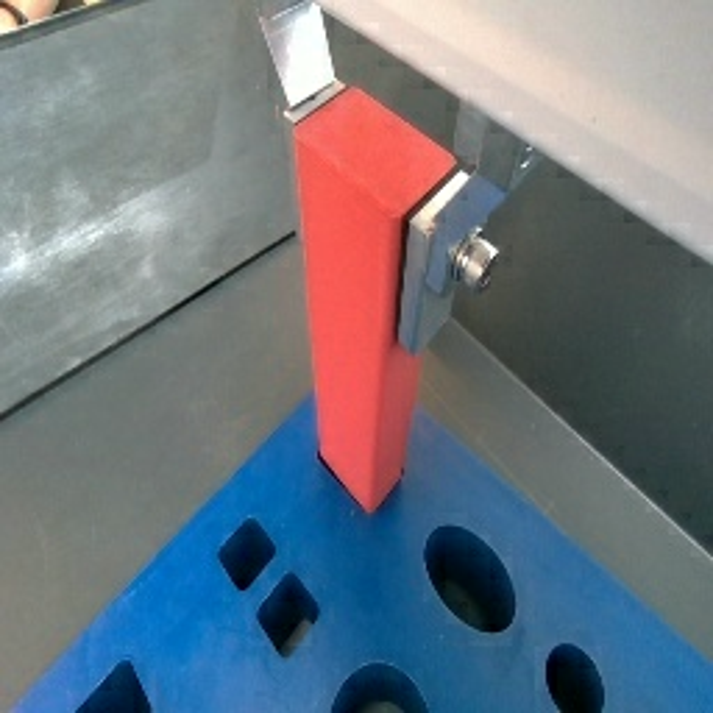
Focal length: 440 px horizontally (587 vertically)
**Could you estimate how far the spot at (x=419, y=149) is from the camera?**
It's 0.117m away.

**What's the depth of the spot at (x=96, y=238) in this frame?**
0.371m.

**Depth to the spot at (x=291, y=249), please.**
I'd estimate 0.430m.

